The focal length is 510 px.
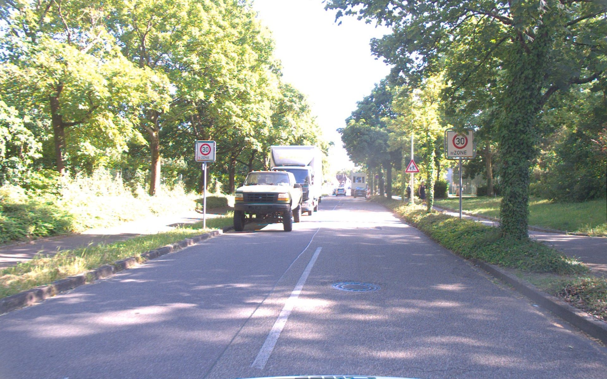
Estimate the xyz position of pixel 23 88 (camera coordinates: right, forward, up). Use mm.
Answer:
(-8098, 14495, 2650)

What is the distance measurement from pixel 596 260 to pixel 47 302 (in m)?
10.0

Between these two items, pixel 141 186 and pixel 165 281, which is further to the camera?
pixel 141 186

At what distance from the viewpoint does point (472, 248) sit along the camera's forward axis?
1172 cm

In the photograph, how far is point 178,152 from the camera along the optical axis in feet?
124

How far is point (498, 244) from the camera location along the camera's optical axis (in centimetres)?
1097

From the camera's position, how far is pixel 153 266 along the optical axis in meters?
10.0

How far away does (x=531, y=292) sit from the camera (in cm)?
786

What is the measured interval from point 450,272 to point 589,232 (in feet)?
27.6

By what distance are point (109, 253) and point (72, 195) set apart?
27.5ft

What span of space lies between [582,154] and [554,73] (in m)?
14.5

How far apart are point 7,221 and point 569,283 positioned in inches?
491

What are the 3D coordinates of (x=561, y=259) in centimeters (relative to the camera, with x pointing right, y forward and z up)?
(464, 936, -128)

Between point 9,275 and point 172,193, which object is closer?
point 9,275

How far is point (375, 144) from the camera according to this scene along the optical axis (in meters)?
43.6

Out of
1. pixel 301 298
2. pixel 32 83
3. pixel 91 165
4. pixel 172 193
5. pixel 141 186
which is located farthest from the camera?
pixel 172 193

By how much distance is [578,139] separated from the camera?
2471 cm

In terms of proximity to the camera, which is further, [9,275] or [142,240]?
[142,240]

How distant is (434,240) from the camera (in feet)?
50.5

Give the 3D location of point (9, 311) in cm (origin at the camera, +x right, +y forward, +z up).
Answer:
(-372, 635, -148)

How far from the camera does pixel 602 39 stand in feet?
23.1

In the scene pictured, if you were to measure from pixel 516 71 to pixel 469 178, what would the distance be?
190 ft

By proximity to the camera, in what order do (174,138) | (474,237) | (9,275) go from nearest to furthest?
(9,275) < (474,237) < (174,138)
